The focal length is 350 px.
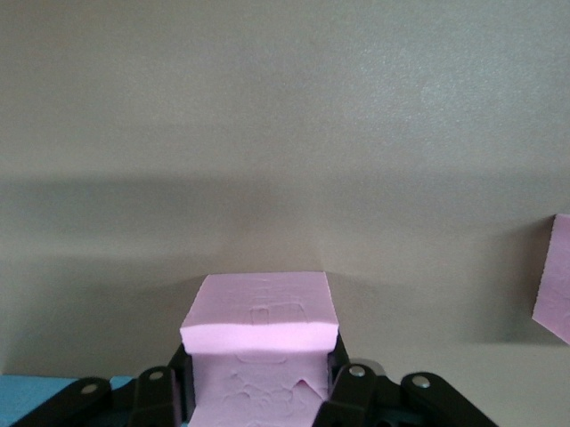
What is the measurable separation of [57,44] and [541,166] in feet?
0.793

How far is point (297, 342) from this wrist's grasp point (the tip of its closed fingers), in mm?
35

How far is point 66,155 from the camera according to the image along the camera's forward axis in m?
0.168

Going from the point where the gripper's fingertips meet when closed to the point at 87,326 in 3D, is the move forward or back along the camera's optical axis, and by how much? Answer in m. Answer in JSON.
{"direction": "forward", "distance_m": 0.023}

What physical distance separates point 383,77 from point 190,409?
0.163 m

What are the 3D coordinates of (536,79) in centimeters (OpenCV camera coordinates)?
(12.0, -6.5, 16.4)

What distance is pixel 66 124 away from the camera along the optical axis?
0.165m

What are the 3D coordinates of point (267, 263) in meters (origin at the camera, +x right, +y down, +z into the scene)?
(-0.010, 0.026, 0.181)

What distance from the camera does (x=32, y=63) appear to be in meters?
0.160

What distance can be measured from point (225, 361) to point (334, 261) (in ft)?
0.247

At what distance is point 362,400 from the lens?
97 mm

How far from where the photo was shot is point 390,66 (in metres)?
0.162

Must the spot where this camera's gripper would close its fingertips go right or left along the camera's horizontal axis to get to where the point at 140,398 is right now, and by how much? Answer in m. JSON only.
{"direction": "left", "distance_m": 0.032}

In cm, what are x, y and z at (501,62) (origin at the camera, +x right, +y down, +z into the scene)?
(10.2, -7.3, 16.3)

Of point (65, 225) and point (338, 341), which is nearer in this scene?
point (338, 341)

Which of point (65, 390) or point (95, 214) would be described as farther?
point (95, 214)

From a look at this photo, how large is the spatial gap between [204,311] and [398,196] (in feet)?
0.356

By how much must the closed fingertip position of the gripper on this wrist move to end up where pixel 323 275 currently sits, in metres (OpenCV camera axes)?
(0.030, -0.029, 0.014)

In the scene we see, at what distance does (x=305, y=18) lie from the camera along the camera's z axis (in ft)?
0.516

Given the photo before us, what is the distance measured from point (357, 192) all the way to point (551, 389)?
0.165 metres

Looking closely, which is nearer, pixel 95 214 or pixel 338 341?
pixel 338 341

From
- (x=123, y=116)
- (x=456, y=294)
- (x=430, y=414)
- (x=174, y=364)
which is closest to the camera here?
(x=430, y=414)

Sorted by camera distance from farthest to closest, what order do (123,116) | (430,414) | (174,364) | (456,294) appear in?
(456,294)
(123,116)
(174,364)
(430,414)

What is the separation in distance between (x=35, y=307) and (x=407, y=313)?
0.202m

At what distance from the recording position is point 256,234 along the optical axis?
17.8 cm

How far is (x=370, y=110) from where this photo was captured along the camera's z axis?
0.166m

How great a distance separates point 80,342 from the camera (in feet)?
0.619
